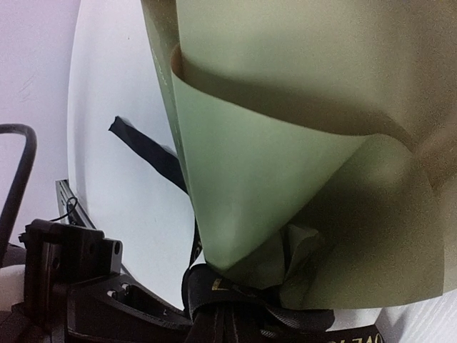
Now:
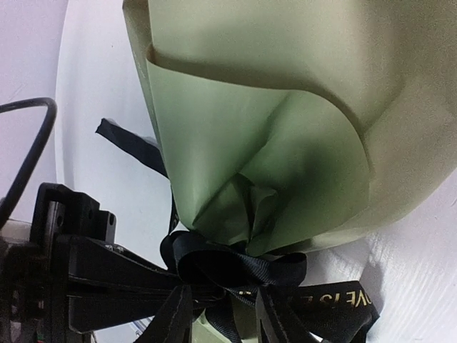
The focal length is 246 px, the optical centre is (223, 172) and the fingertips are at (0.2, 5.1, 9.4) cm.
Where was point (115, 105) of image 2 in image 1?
[130, 102]
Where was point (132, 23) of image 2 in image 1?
[151, 15]
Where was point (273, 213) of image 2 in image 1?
[313, 254]
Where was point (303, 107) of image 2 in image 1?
[378, 152]
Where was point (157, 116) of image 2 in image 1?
[184, 146]
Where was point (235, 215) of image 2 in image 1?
[271, 259]
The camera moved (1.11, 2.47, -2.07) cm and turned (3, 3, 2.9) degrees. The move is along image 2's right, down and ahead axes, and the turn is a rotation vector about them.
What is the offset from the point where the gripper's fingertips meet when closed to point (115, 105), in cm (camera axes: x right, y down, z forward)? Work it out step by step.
In image 1: (130, 102)
Lens distortion: too large to triangulate
Estimated depth ≈ 28.2 cm
Right of the camera ≈ -13.6 cm
Down from the camera ≈ -8.4 cm
From the fingertips = (right, down, depth) − fingertips = (-13.6, -8.4, 28.2) − (0.2, 5.1, 9.4) = (-13.8, -13.5, 18.8) cm
Would the fingertips close on that exact spot? no
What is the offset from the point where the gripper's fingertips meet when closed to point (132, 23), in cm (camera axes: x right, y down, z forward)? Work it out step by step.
In image 1: (151, 15)
Lens distortion: too large to triangulate
Estimated depth ≈ 12.1 cm
Right of the camera ≈ -5.4 cm
Down from the camera ≈ -8.8 cm
From the fingertips = (right, down, depth) − fingertips = (-5.4, -8.8, 12.1) − (0.2, 5.1, 9.4) = (-5.6, -13.9, 2.7) cm
Would the fingertips close on that exact spot? no
